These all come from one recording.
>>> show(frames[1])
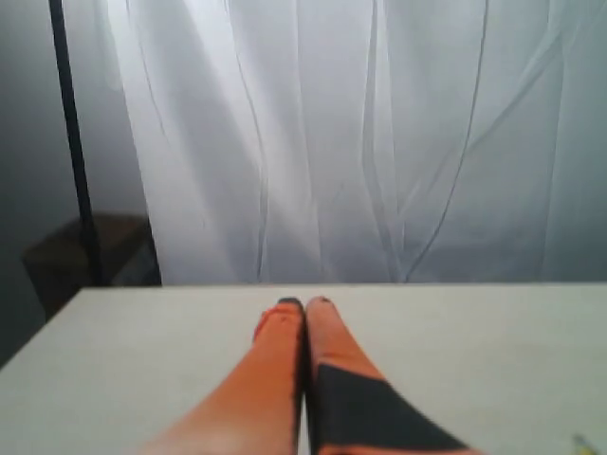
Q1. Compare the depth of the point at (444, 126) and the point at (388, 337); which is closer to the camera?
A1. The point at (388, 337).

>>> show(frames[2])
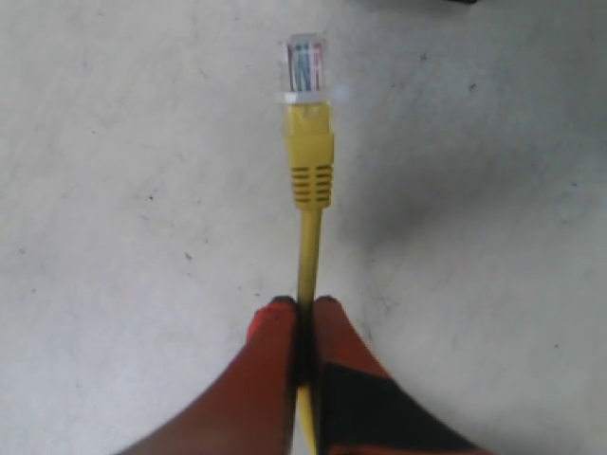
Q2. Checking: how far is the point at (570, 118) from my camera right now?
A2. 15.3 cm.

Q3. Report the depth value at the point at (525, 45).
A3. 15.1 cm.

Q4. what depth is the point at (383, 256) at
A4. 15.7 cm.

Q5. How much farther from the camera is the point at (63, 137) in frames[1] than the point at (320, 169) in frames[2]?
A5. 85.1 cm.

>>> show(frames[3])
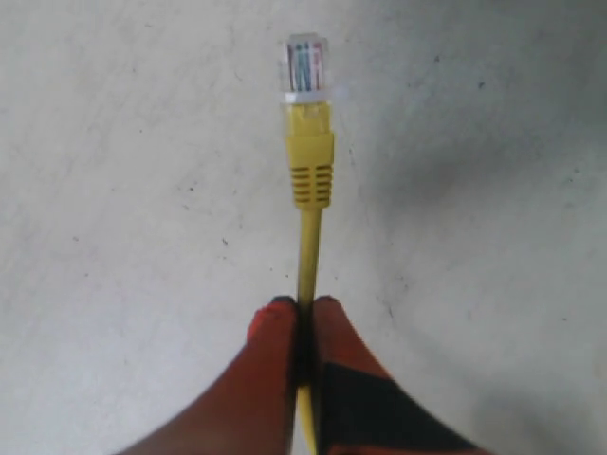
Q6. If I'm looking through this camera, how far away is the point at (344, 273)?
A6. 17.4 cm.

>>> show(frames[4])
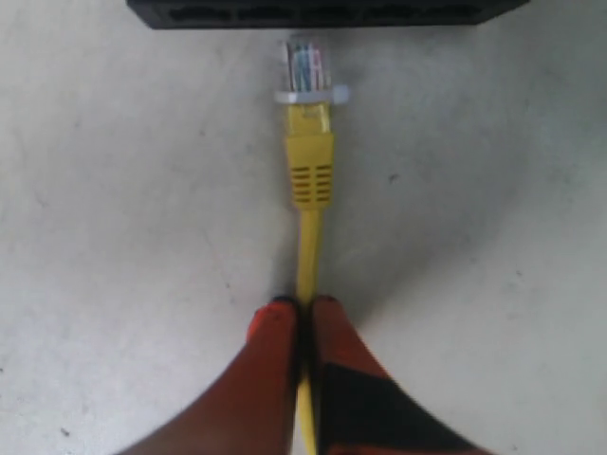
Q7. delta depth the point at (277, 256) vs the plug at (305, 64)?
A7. 2.2 cm.

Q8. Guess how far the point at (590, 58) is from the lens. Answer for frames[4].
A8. 12.5 cm.

